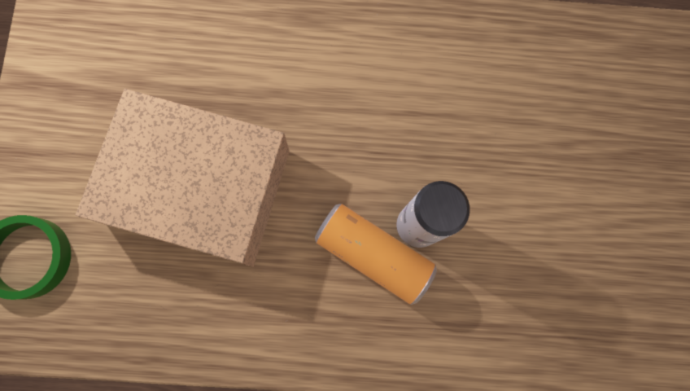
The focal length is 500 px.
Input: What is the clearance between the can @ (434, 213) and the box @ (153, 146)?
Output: 14.8 cm
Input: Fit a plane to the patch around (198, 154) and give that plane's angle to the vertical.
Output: 90 degrees
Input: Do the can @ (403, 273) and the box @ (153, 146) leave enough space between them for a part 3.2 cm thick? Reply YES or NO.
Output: YES
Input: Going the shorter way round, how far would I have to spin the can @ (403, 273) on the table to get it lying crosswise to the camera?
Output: 33 degrees
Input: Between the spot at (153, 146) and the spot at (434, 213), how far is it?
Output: 30.3 cm
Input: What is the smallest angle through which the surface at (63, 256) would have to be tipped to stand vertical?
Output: 1 degree
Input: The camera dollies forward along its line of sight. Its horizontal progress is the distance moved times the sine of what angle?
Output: 11 degrees
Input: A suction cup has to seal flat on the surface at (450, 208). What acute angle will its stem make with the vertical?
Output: 0 degrees
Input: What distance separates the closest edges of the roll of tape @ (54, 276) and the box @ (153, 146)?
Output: 4.6 cm
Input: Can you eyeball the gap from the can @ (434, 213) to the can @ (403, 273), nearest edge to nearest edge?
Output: 0.6 cm
